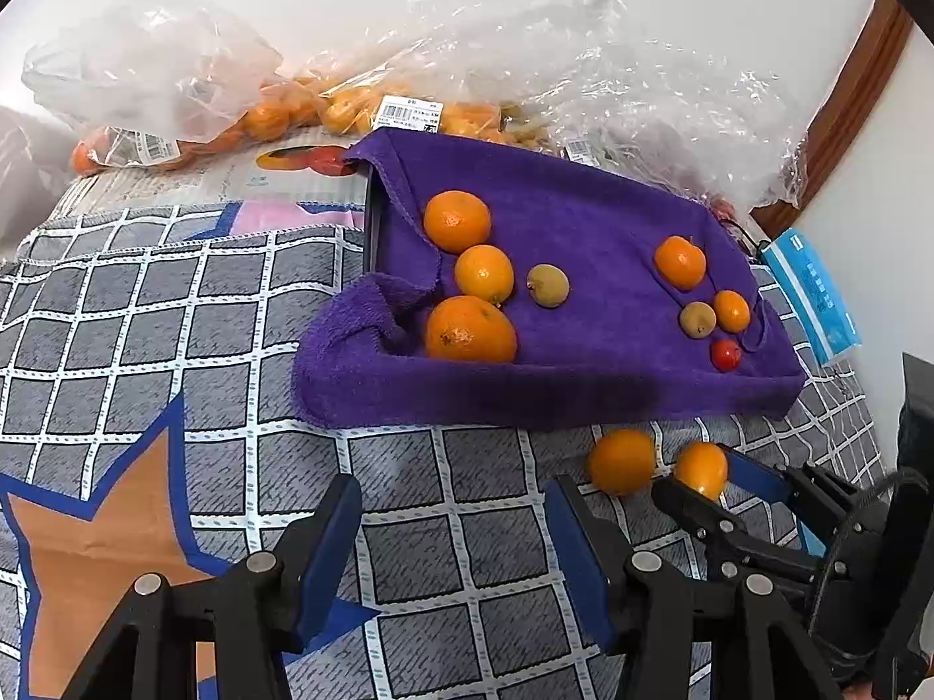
Prompt: The small greenish-brown fruit at 550,286 — how wide is it in reality? [centimeters] Tell me briefly.
Response: Measured across, the small greenish-brown fruit at 550,286 comes to 2.6 centimeters.

Prompt: How far back from the lens is the small red fruit at 725,351? [centimeters] Tell me briefly.
Response: From the lens, the small red fruit at 725,351 is about 24.1 centimeters away.

